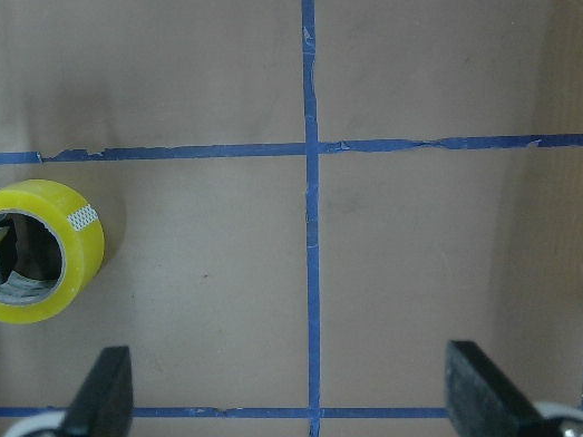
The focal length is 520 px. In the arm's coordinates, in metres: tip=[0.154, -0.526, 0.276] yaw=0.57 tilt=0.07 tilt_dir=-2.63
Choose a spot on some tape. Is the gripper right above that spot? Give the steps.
Tape: pixel (49, 202)
Going straight down, the gripper lands at: (283, 209)
Offset right in the picture ~ -0.180 m
Offset up in the picture ~ 0.013 m
Picture right, in the arm's axes = (cos(yaw), sin(yaw)) = (cos(0.57), sin(0.57)) = (0.842, 0.540)
Picture up, in the arm's axes = (-sin(yaw), cos(yaw)) = (-0.540, 0.842)
Move = offset right * picture right + offset up * picture up = -0.180 * (0.842, 0.540) + 0.013 * (-0.540, 0.842) = (-0.159, -0.086) m
Goal = tip + move = (0.154, -0.526) + (-0.159, -0.086) = (-0.005, -0.612) m
Distance to move = sqrt((-0.159)**2 + (-0.086)**2) = 0.181 m
Lined up (within 0.02 m)? 0.181 >= 0.02, so no
